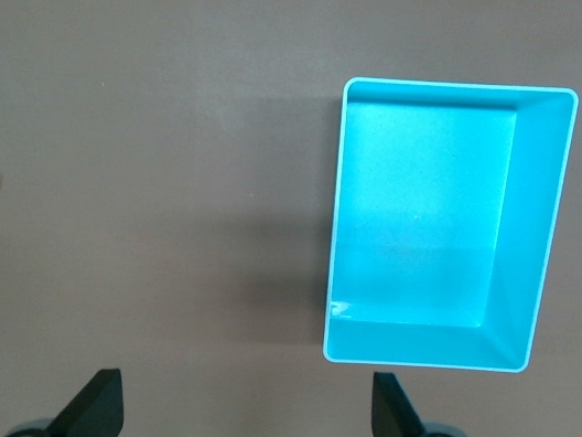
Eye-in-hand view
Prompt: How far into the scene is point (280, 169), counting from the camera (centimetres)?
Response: Approx. 55.7 cm

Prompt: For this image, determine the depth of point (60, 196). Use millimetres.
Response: Approx. 566 mm

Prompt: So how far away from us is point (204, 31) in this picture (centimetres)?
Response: Approx. 52.7 cm

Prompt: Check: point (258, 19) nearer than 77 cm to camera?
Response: Yes

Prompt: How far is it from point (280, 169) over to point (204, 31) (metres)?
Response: Approx. 0.194 m

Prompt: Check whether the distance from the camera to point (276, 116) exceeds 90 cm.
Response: No

